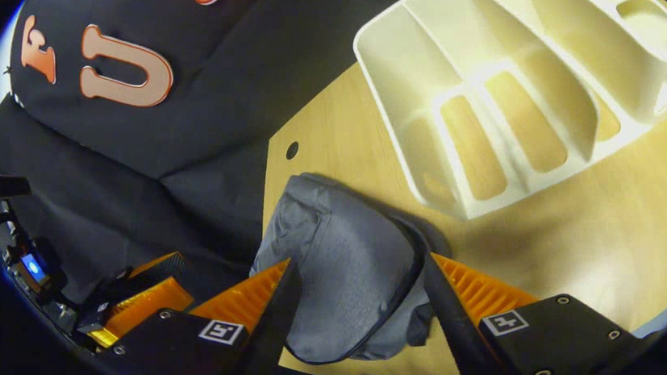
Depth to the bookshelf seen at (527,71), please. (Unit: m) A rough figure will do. 0.25 m
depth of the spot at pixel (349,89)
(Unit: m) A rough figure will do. 0.58 m
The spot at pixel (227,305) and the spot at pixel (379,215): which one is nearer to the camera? the spot at pixel (227,305)
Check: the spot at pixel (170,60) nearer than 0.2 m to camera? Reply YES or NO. NO
